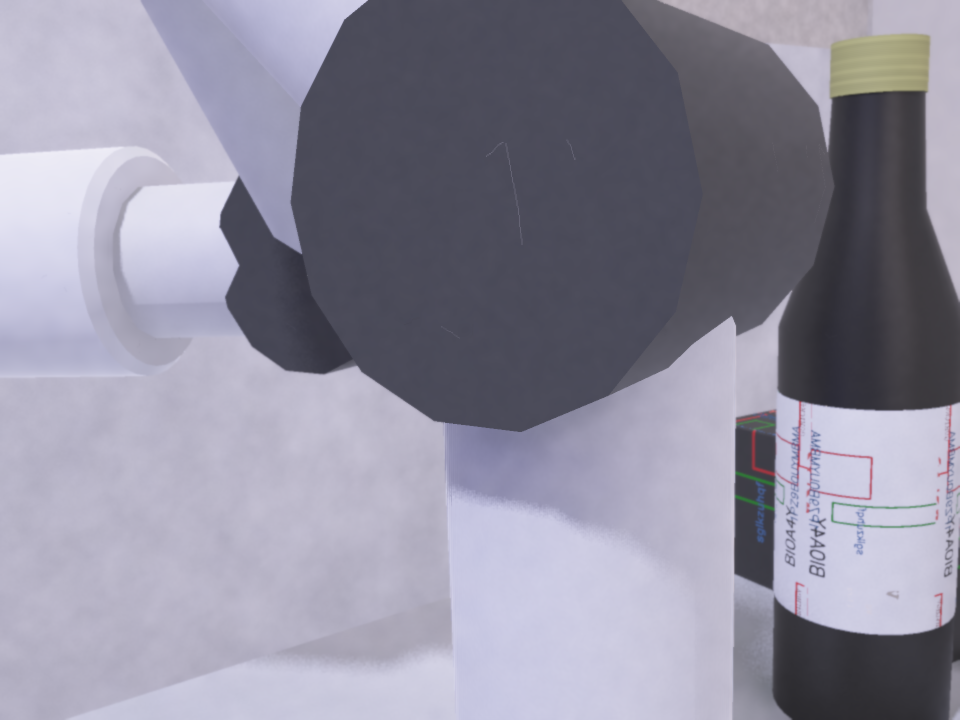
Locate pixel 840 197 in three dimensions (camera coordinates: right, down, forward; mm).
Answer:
(117, -53, 316)

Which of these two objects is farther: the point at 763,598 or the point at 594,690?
the point at 763,598

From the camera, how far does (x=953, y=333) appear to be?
0.306 m

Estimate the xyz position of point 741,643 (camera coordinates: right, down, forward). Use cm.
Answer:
(10.8, 11.7, 40.1)

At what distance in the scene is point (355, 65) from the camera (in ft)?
0.421

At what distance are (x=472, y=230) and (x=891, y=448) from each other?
0.756ft

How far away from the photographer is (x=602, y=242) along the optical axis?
0.374 feet

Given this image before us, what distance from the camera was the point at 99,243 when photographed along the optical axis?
0.268 m

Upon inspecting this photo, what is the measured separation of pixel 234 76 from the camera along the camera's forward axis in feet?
0.691

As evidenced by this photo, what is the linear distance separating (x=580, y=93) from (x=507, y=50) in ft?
0.037

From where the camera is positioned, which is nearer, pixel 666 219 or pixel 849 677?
pixel 666 219

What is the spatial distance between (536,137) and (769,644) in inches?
13.26

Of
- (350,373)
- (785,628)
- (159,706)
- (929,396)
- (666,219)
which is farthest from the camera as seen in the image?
(350,373)

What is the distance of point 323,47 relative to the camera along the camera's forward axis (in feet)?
0.471

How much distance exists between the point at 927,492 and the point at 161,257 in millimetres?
246

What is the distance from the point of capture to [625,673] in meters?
0.138

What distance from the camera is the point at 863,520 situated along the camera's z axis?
0.313m
